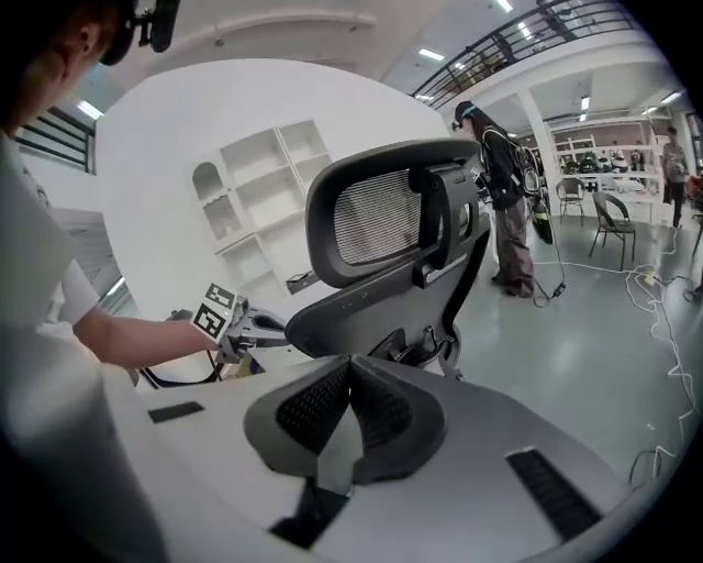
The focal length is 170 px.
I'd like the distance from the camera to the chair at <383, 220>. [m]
0.206
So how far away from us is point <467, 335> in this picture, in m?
1.079
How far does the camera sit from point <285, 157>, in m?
0.911
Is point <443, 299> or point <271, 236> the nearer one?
point <443, 299>
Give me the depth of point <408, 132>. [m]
1.405
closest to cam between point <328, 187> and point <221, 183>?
point <328, 187>
